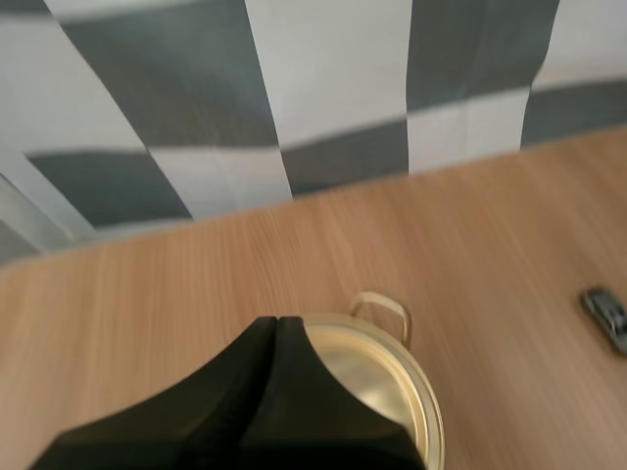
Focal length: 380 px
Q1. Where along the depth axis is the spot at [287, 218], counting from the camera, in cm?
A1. Roughly 48.0cm

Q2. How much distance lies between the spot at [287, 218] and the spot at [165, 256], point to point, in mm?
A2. Roughly 157mm

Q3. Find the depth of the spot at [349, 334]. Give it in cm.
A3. Roughly 31.8cm

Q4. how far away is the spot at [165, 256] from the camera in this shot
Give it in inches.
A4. Roughly 18.3in

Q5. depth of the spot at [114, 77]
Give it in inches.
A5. Roughly 14.6in

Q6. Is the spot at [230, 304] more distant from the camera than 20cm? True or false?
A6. True

